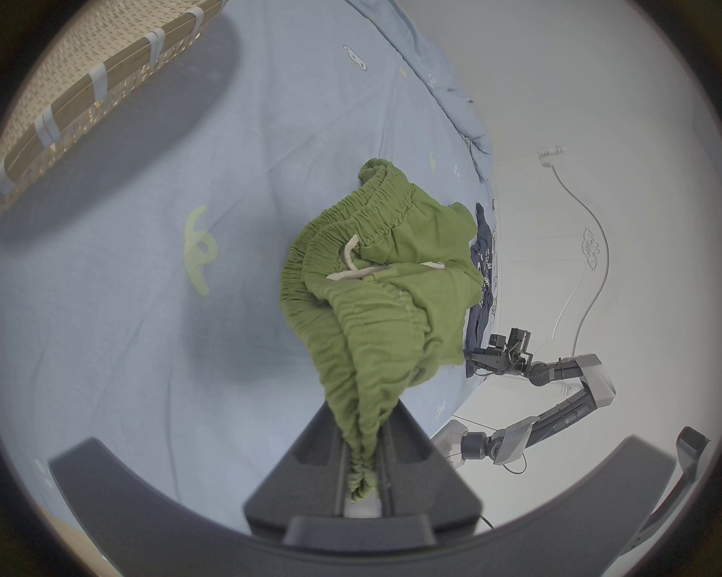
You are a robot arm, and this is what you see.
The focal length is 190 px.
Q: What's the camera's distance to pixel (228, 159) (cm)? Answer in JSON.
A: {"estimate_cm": 10.2}
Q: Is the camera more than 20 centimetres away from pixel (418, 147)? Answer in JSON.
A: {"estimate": true}
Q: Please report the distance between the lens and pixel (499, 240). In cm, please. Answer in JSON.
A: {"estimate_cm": 96.2}
